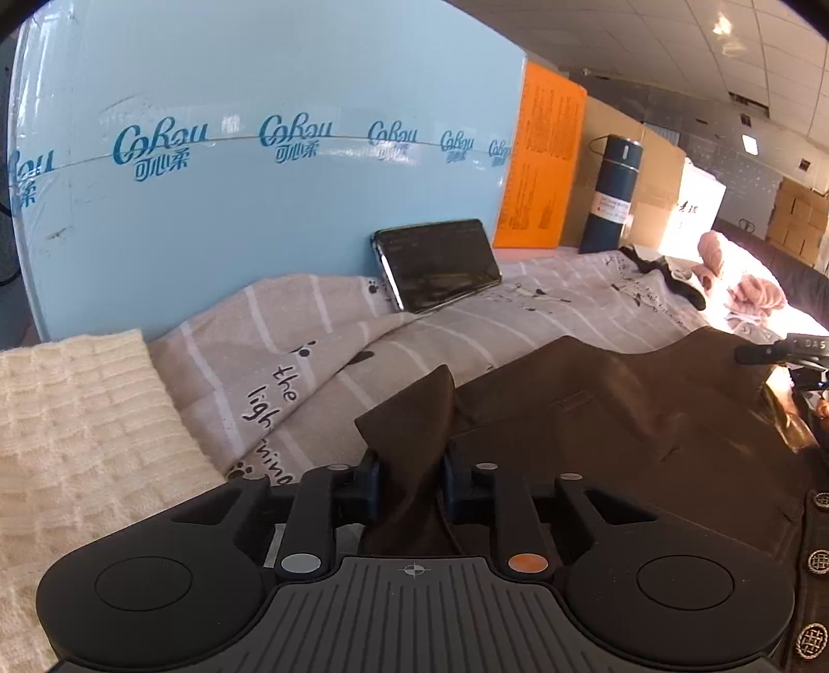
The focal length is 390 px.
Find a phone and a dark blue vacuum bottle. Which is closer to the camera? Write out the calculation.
Phone: pixel (433, 265), depth ~ 31.9 cm
Dark blue vacuum bottle: pixel (623, 155), depth ~ 47.0 cm
Depths: 31.9 < 47.0
Closer: phone
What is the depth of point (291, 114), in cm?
18.8
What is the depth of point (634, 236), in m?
0.691
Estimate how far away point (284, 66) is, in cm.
16.5
